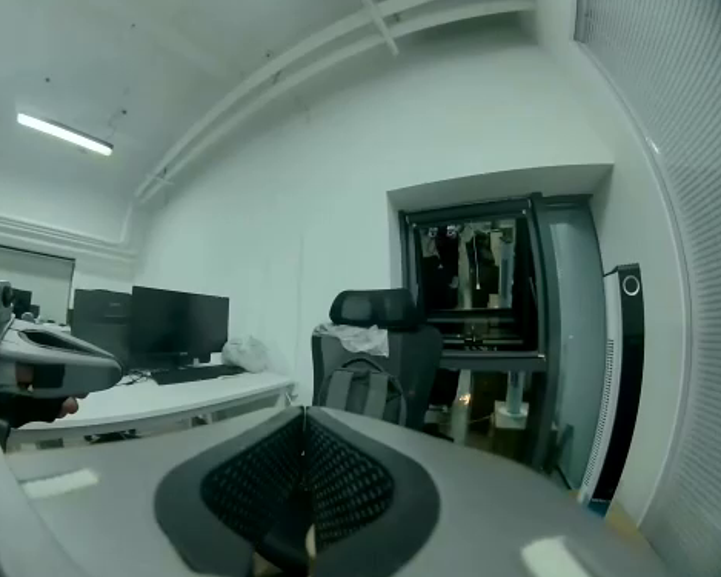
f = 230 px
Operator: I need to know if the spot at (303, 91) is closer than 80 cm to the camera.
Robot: No
